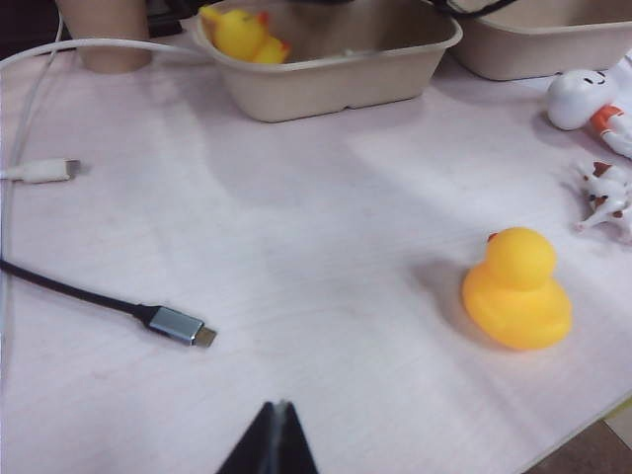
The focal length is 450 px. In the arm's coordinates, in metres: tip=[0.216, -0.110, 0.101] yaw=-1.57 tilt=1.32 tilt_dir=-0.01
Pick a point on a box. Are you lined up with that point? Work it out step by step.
Box: at (326, 94)
Going straight down, the gripper lands: below the picture
Gap right in the picture ≈ 0.009 m
Gap up in the picture ≈ 0.246 m
Picture right, in the arm's axes = (cos(yaw), sin(yaw)) = (cos(-1.57), sin(-1.57)) = (0.001, -1.000)
Picture up, in the arm's axes = (-sin(yaw), cos(yaw)) = (1.000, 0.001)
Move = gap right * picture right + gap up * picture up = 0.009 * (0.001, -1.000) + 0.246 * (1.000, 0.001) = (0.246, -0.009) m
Target = tip + move = (0.216, -0.110) + (0.246, -0.009) = (0.462, -0.119) m
Distance to move = sqrt(0.246^2 + (-0.009)^2) = 0.246 m
Lined up (within 0.02 m)? 0.246 >= 0.02, so no
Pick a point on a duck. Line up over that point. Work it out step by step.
Duck: at (245, 35)
Going straight down, the gripper lands: below the picture
Gap right in the picture ≈ -0.049 m
Gap up in the picture ≈ 0.277 m
Picture right, in the arm's axes = (cos(yaw), sin(yaw)) = (cos(-1.57), sin(-1.57)) = (0.001, -1.000)
Picture up, in the arm's axes = (-sin(yaw), cos(yaw)) = (1.000, 0.001)
Move = gap right * picture right + gap up * picture up = -0.049 * (0.001, -1.000) + 0.277 * (1.000, 0.001) = (0.277, 0.049) m
Target = tip + move = (0.216, -0.110) + (0.277, 0.049) = (0.493, -0.061) m
Distance to move = sqrt(0.277^2 + 0.049^2) = 0.281 m
Already lined up (within 0.02 m)? 0.281 >= 0.02, so no
